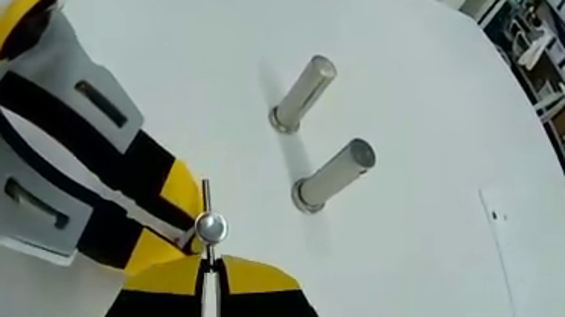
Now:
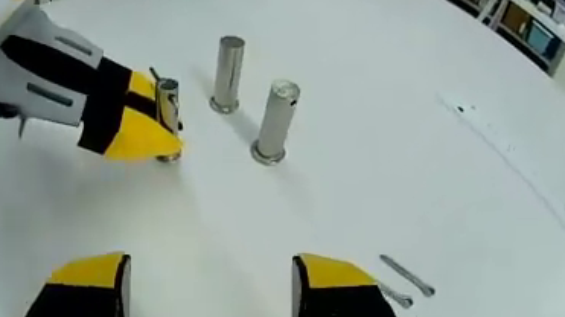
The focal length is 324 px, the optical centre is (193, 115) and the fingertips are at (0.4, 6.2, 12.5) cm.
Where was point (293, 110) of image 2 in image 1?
[358, 176]
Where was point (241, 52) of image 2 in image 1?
[328, 82]
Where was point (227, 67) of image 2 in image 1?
[306, 89]
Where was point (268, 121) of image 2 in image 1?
[326, 171]
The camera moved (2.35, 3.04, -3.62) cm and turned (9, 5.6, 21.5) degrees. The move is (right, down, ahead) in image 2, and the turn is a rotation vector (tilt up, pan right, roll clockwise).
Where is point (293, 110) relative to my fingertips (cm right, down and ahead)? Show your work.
Match in image 1: (358, 176)
Lens distortion: large, but it mostly cancels out here
Without the rotation = (358, 176) rotated by (-9, -5.6, -21.5) degrees = (344, 166)
Disparity in y = 166 - 110 = 56 px
Pixels from centre = 166 - 115 = 51 px
Depth = (focal length * move down - pixels from centre * move ahead) / disparity = (324 * 3.04 - 51 * (-3.62)) / 56 = (984.96 - (-184.62)) / 56 = 1169.58 / 56 = 20.9 cm
Right of the camera ≈ 6.6 cm
Down from the camera ≈ -0.3 cm
From the fingertips = (right, down, depth) - fingertips = (6.6, -0.3, 20.9) - (0.4, 6.2, 12.5) = (6.2, -6.5, 8.4) cm
Would closing now pinch that exact spot? no
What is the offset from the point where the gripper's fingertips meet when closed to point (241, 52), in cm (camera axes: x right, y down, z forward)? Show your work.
Match in image 1: (328, 82)
Lens distortion: too large to triangulate
Estimated depth ≈ 24.1 cm
Right of the camera = (x - centre x) * depth / focal length = (241 - 193) * 24.1 / 324 = 3.6 cm
Down from the camera = (y - centre y) * depth / focal length = (52 - 115) * 24.1 / 324 = -4.7 cm
From the fingertips = (right, down, depth) - fingertips = (3.6, -4.7, 24.1) - (0.4, 6.2, 12.5) = (3.2, -10.9, 11.6) cm
Would closing now pinch that exact spot? no
